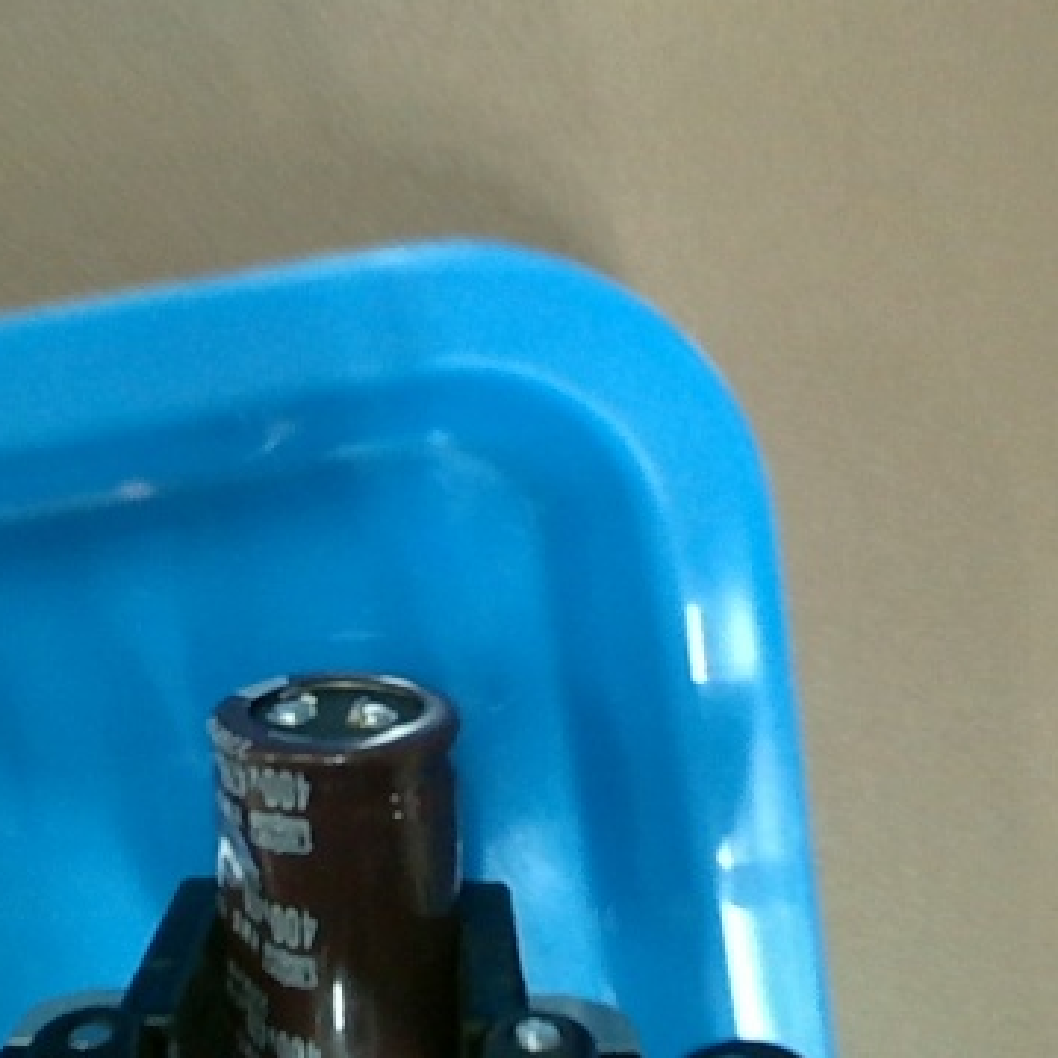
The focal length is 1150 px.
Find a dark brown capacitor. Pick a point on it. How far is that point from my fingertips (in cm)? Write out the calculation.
Where the fingertips would meet: at (341, 987), depth: about 16.4 cm
Dark brown capacitor: at (334, 761), depth: about 12.7 cm
Ahead = object depth - fingertip depth = 12.7 - 16.4 = -3.7 cm
Right of the fingertips: about 0.2 cm
Down from the fingertips: about -3.9 cm
Straight-line distance = sqrt(ahead^2 + right^2 + down^2) = sqrt((-3.7)^2 + 0.2^2 + (-3.9)^2) = 5.4 cm
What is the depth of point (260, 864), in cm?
13.2
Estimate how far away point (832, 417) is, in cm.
16.0
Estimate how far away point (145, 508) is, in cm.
15.6
